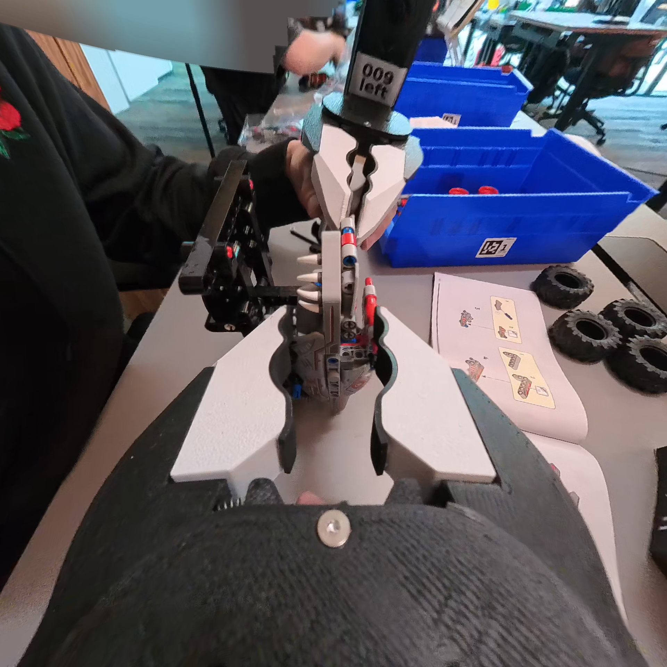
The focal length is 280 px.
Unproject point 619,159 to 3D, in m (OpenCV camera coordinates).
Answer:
(2.593, -1.573, 2.536)

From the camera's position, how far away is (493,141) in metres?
0.44

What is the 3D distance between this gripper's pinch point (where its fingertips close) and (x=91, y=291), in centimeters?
23.1

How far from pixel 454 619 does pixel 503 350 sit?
0.30 metres

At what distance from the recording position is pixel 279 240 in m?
0.41

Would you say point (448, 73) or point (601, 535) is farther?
point (448, 73)

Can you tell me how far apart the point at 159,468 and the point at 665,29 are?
386.6 centimetres

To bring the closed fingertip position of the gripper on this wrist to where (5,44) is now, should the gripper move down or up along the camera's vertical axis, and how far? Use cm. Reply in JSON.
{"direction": "up", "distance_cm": 20.2}

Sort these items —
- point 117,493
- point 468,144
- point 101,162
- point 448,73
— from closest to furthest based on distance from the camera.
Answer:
point 117,493
point 101,162
point 468,144
point 448,73

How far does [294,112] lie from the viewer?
735 millimetres

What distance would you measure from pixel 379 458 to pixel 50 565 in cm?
24.9

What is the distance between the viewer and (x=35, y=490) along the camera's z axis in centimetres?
20.1

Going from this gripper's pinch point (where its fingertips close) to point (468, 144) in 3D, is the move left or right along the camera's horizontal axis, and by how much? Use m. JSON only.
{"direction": "right", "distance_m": 0.212}

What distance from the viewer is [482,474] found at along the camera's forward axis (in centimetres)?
6.2

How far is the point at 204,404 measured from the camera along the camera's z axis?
0.257 feet

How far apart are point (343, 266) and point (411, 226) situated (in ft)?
0.76

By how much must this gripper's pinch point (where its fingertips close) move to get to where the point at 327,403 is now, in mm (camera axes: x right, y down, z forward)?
(-6, 78, 101)

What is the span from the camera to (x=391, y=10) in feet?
0.58

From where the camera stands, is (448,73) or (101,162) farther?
(448,73)

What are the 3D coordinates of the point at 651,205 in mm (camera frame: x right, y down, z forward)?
(1963, -791, 1729)

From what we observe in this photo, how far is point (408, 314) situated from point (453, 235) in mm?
111

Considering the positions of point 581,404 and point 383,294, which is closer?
point 581,404

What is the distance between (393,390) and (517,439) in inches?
1.28

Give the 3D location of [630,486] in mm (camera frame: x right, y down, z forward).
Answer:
(231, 119, 218)

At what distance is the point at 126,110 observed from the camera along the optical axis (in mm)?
3062

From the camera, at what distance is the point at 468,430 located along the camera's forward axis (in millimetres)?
72

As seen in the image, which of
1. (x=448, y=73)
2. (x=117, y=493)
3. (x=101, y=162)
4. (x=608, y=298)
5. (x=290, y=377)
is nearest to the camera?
(x=117, y=493)
